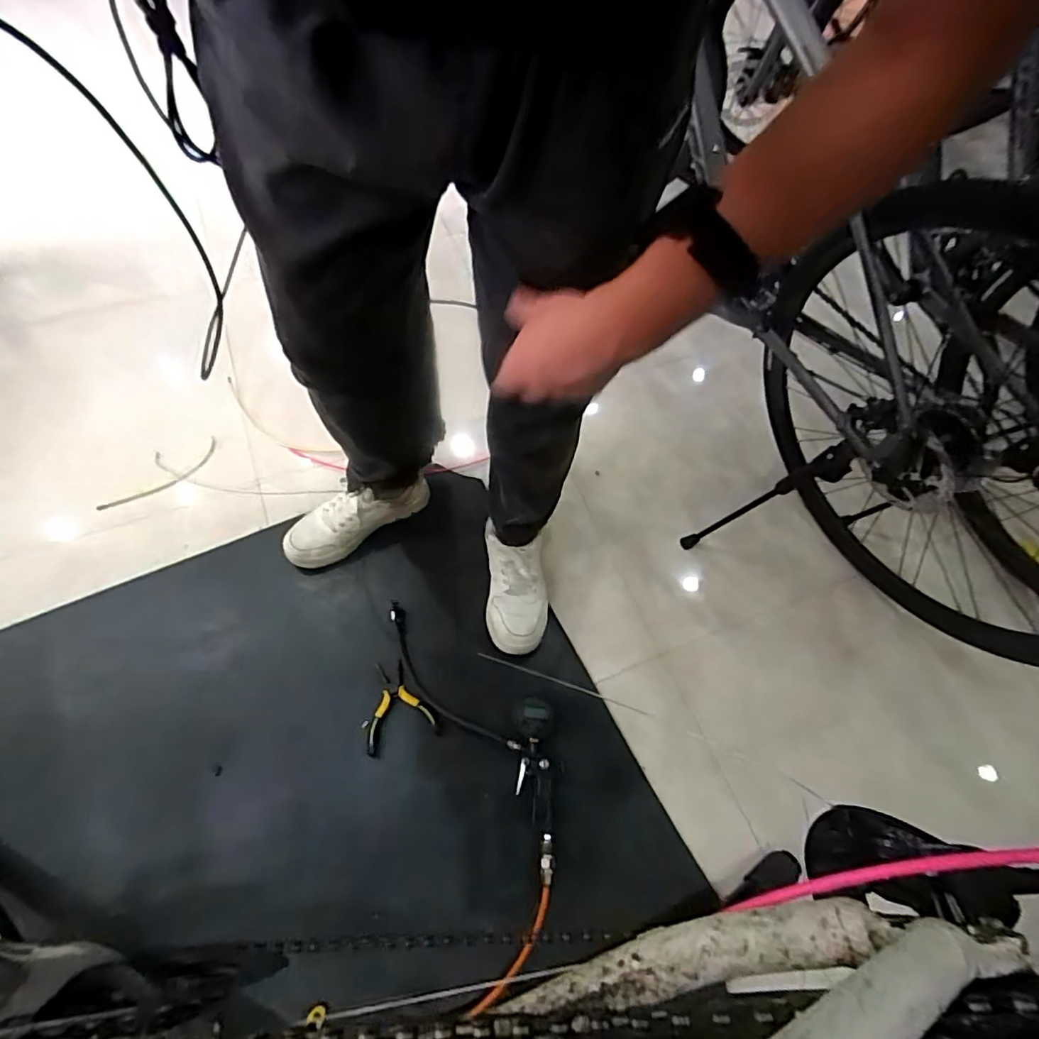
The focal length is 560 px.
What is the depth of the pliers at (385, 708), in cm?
92.3
